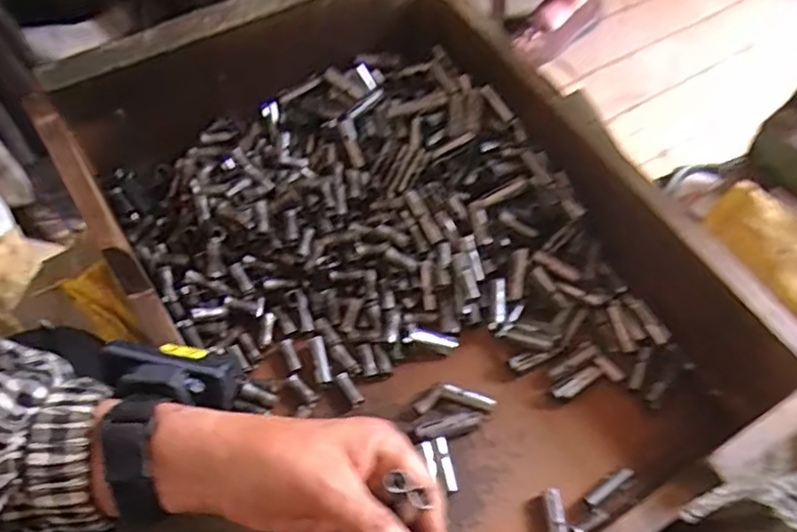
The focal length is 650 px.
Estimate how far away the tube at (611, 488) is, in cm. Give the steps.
Endpoints: (585, 505), (631, 468)
Actual span ~ 3.9 cm
Apparent span = sqrt((631 - 585)**2 + (505 - 468)**2) = 59 px
Distance from the camera = focal length * actual span / apparent span = 650 * 3.9 / 59 = 43.0 cm
